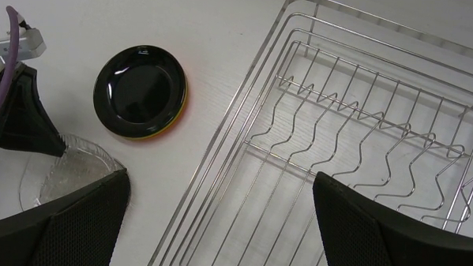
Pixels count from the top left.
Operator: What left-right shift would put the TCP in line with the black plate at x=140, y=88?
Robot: Maybe 14.2 centimetres left.
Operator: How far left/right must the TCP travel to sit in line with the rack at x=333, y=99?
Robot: 15.1 centimetres right to line up with the rack at x=333, y=99.
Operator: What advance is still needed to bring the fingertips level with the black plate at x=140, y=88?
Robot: 29.5 centimetres ahead.
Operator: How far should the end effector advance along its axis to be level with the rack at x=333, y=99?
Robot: 25.5 centimetres more.
